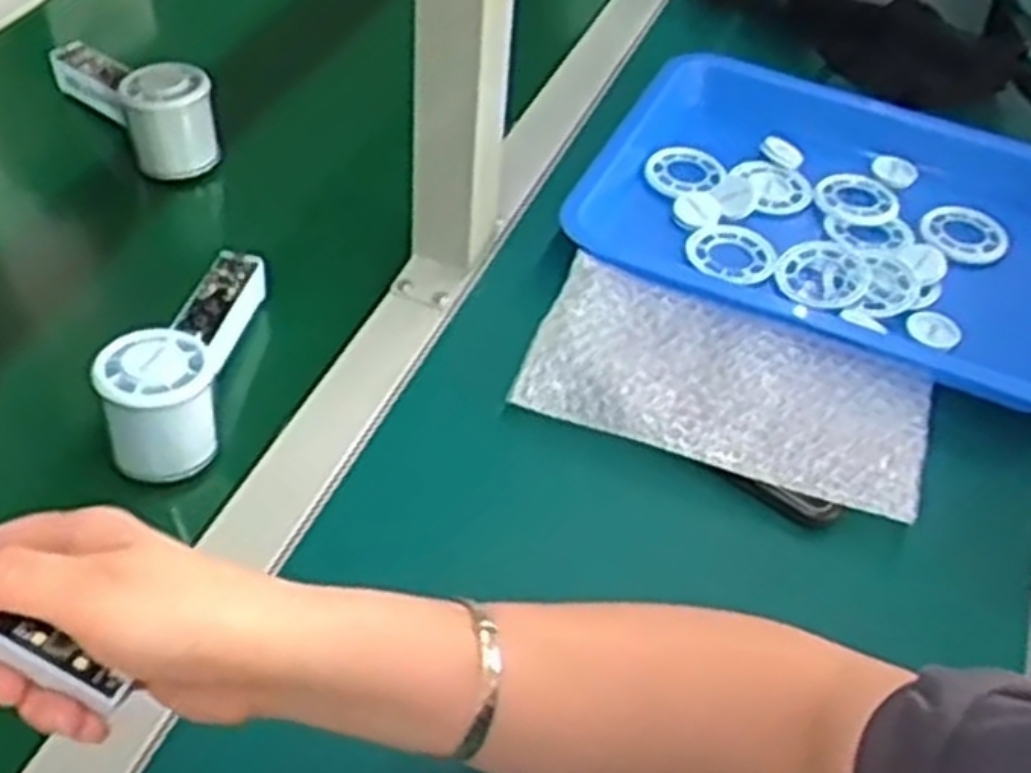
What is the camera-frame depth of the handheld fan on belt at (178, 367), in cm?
61.5
